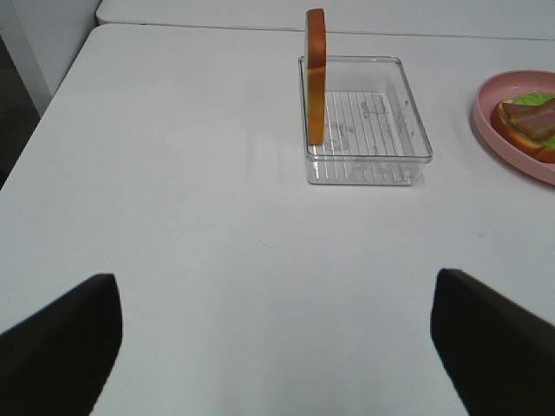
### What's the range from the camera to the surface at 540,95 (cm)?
Looks like 54.5 cm.

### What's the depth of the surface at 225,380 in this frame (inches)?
About 13.3 in.

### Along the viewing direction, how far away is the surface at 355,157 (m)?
The depth is 0.447 m.

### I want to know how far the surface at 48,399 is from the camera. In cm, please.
Close to 8.4 cm.

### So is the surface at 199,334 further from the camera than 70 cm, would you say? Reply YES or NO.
NO.

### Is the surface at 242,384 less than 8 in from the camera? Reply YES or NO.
NO.

